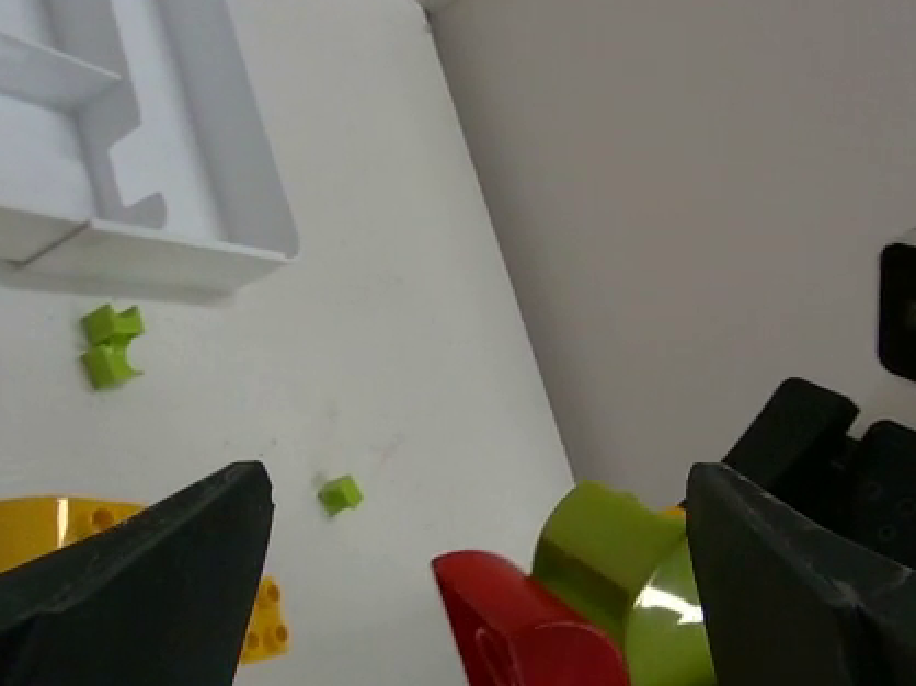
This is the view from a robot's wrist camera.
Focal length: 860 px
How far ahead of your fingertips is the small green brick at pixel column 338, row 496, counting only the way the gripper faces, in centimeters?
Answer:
16.0 centimeters
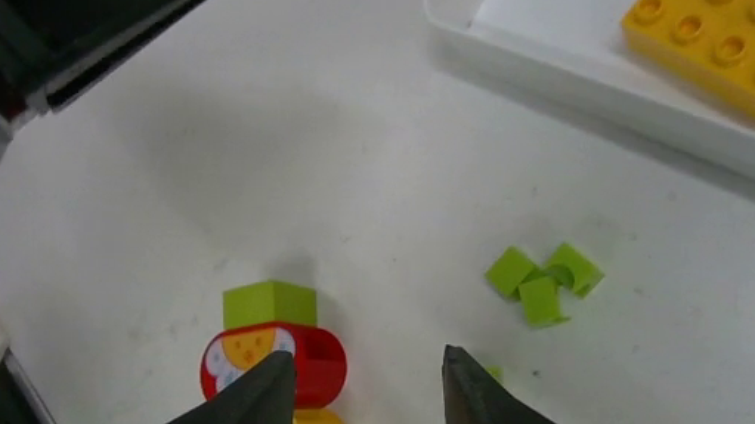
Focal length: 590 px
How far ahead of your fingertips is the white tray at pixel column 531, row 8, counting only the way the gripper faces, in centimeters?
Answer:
16.9 centimeters
